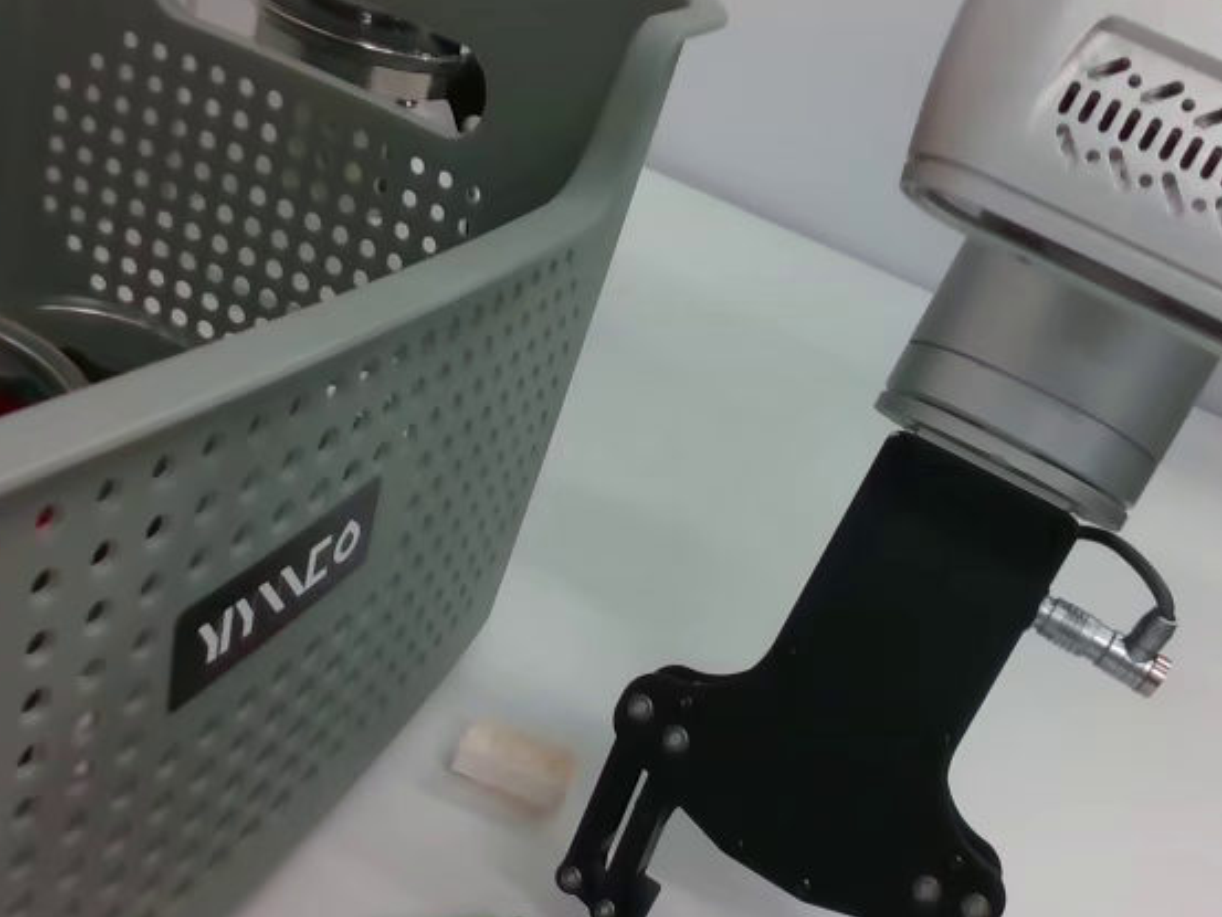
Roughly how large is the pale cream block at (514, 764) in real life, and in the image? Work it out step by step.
Real span ≈ 3.1 cm
Opposite edges: (461, 738), (566, 790)
Span in the image = √((566 − 461)² + (790 − 738)²) = 117 px
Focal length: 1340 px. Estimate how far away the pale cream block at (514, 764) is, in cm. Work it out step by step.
Distance = focal length × real span / span in the image = 1340 × 3.1 / 117 = 35.5 cm
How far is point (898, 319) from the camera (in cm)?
77.1
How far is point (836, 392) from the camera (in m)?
0.656
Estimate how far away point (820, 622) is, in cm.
26.1
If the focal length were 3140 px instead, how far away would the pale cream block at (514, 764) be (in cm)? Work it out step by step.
Distance = focal length × real span / span in the image = 3140 × 3.1 / 117 = 83.2 cm
